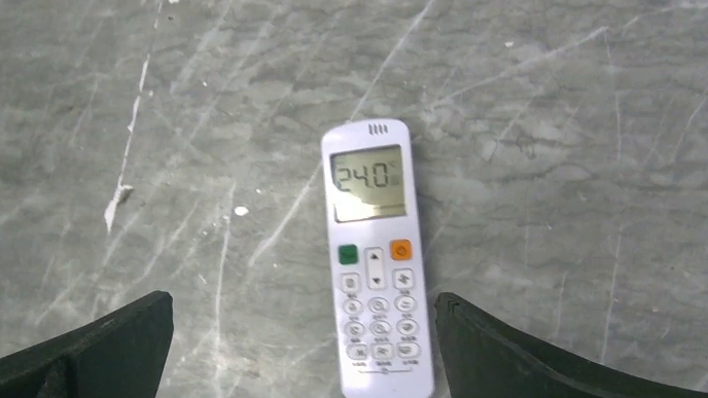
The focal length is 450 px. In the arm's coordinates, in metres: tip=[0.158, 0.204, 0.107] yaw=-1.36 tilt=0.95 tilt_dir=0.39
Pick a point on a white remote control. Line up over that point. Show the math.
White remote control: at (376, 254)
Spot straight below the gripper: (346, 291)
Offset right in the image: about 0.014 m
Offset up in the image: about 0.018 m
Image right, in the arm's axes = (cos(yaw), sin(yaw)) = (cos(-1.36), sin(-1.36)) = (0.209, -0.978)
Image up, in the arm's axes = (-sin(yaw), cos(yaw)) = (0.978, 0.209)
Move = offset right * image right + offset up * image up = 0.014 * (0.209, -0.978) + 0.018 * (0.978, 0.209) = (0.021, -0.010) m
New position = tip + move = (0.158, 0.204) + (0.021, -0.010) = (0.179, 0.194) m
Distance to move = sqrt(0.021^2 + (-0.010)^2) = 0.023 m
Already lined up (within 0.02 m)? 0.023 >= 0.02, so no
